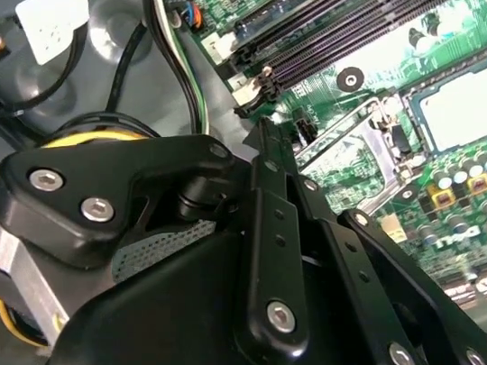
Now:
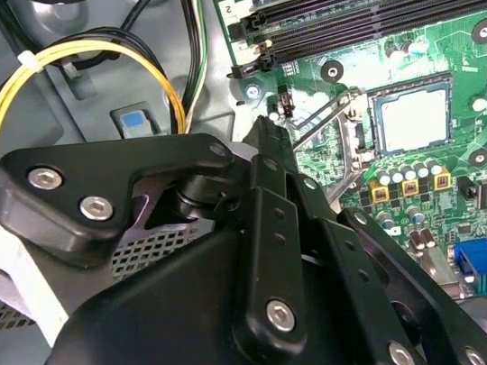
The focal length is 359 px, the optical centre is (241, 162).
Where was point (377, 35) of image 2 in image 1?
[394, 26]
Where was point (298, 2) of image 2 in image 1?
[289, 16]
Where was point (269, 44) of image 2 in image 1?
[268, 72]
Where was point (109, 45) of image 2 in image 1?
[87, 135]
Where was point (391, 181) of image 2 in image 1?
[454, 182]
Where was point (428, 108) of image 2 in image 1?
[480, 90]
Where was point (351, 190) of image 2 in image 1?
[407, 199]
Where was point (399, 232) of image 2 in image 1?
[477, 232]
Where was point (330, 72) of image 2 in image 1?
[348, 81]
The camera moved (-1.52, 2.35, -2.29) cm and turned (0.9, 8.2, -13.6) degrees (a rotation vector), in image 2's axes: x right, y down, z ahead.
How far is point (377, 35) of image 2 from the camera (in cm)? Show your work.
In image 1: (394, 26)
Lens distortion: small
Corrected for the turn = (394, 26) rotated by (-0.9, -8.2, 13.6) degrees = (361, 71)
Shift in y = 71 - 35 = 36 px
Pixels from centre = 71 - 162 = -91 px
Depth = (focal length * move down - pixels from centre * move ahead) / shift = (359 * 2.35 - (-91) * (-2.29)) / 36 = (843.65 - 208.39) / 36 = 635.26 / 36 = 17.6 cm
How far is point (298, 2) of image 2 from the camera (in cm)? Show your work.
In image 1: (289, 16)
Lens distortion: small
Corrected for the turn = (289, 16) rotated by (-0.9, -8.2, 13.6) degrees = (269, 34)
Shift in y = 34 - 2 = 32 px
Pixels from centre = 34 - 162 = -128 px
Depth = (focal length * move down - pixels from centre * move ahead) / shift = (359 * 2.35 - (-128) * (-2.29)) / 32 = (843.65 - 293.12) / 32 = 550.53 / 32 = 17.2 cm
